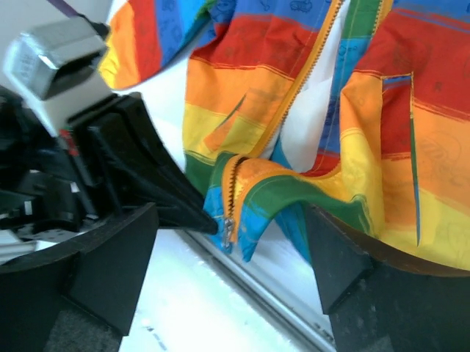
Say whether the metal zipper slider at (229, 224) is less than 2 inches from the pincer tips. Return a boolean.
=> false
